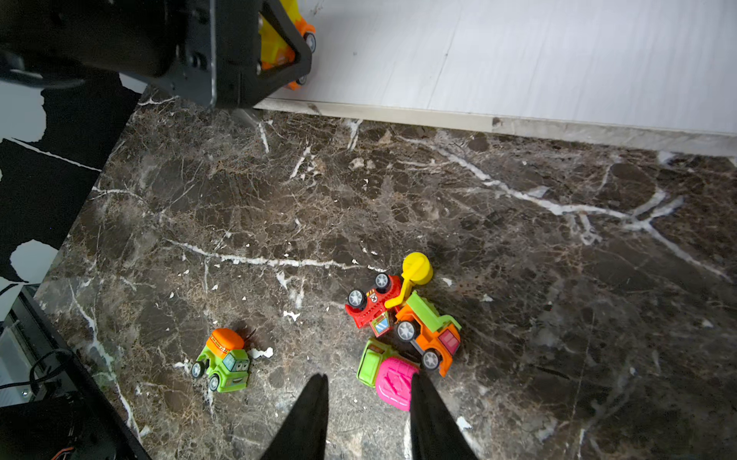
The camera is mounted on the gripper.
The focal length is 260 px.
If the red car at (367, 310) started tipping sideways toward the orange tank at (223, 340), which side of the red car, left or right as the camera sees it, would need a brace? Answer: left
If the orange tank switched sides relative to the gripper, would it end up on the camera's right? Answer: yes
